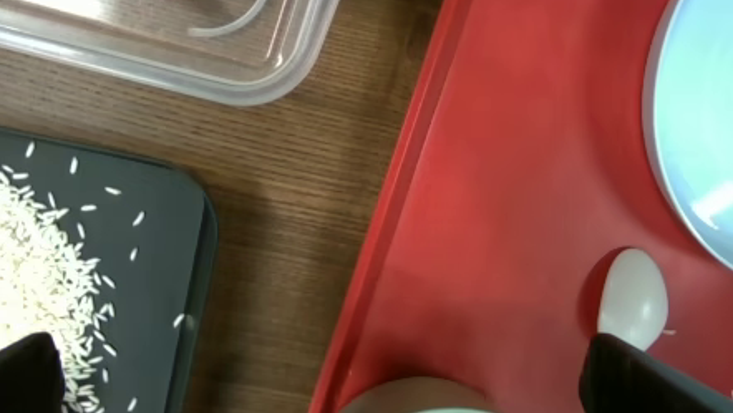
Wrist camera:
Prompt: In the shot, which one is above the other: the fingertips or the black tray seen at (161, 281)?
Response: the black tray seen at (161, 281)

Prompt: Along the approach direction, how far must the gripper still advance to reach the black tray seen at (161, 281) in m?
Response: 0.119

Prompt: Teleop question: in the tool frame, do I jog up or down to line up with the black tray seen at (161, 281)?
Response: down

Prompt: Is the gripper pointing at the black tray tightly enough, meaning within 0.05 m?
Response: no

